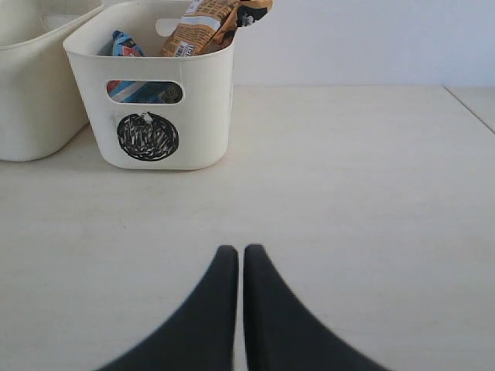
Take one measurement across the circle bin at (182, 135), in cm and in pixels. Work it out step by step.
True size: about 16.4 cm
Edges: (78, 85), (232, 85)
Apparent size = 232 - 78 = 154 px
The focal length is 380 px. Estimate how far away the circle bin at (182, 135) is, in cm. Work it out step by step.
Depth = focal length * true size / apparent size = 380 * 16.4 / 154 = 40.5 cm
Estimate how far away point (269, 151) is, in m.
0.499
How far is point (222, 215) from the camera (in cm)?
39.7
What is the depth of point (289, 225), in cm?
38.4
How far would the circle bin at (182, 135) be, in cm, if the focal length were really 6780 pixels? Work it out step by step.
Depth = focal length * true size / apparent size = 6780 * 16.4 / 154 = 722.0 cm
